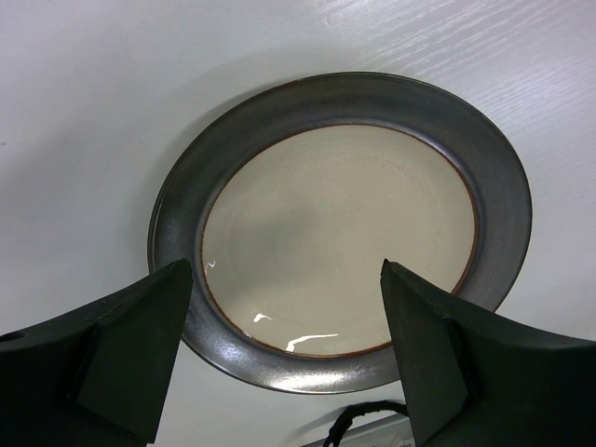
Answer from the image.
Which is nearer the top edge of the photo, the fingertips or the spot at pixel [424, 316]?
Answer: The fingertips
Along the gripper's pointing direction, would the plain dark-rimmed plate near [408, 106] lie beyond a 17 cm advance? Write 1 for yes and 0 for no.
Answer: 0
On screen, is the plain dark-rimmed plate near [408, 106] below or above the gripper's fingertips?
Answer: Above
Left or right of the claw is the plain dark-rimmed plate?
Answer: Right
